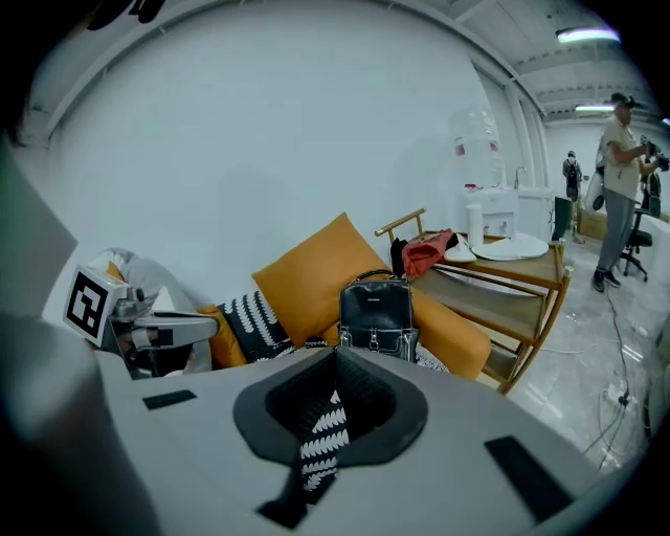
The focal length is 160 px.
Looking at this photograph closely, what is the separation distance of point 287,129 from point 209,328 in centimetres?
83.1

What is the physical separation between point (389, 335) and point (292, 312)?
37.5cm

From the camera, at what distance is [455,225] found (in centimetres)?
90.3

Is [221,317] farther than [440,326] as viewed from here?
Yes

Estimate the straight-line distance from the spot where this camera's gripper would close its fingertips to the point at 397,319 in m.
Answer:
0.425

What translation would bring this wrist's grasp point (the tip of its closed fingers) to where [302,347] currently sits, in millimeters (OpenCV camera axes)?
(-141, 288, 530)

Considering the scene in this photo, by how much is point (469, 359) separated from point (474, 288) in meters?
0.467

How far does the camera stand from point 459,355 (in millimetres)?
335

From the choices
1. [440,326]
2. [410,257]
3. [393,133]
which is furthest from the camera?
[393,133]

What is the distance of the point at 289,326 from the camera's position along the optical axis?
2.018ft

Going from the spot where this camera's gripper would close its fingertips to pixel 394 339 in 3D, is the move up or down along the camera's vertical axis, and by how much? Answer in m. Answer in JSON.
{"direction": "down", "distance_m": 0.169}

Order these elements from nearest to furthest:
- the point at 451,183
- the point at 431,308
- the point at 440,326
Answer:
the point at 440,326
the point at 431,308
the point at 451,183

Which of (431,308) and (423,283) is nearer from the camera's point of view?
(431,308)

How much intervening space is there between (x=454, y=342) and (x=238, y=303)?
88.5cm

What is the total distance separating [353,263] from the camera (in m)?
0.642

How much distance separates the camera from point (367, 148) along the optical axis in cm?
68.2

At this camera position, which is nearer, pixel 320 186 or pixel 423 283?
pixel 320 186

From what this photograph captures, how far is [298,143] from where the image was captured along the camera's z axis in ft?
1.987

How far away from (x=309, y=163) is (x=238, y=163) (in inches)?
12.77

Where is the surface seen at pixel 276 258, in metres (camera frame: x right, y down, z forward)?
(-0.281, -0.049, 0.722)

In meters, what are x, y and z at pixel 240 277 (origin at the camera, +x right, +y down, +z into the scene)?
(-0.466, 0.046, 0.700)

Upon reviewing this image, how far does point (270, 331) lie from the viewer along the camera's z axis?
0.714 m

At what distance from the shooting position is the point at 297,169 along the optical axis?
64.0 cm

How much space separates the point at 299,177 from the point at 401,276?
0.641 m

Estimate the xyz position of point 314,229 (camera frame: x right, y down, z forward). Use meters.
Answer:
(-0.102, -0.183, 0.732)

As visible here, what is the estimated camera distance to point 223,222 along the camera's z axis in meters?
0.618

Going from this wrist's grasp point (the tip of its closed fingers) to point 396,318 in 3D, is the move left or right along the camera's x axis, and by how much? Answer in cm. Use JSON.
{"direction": "right", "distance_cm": 19.6}
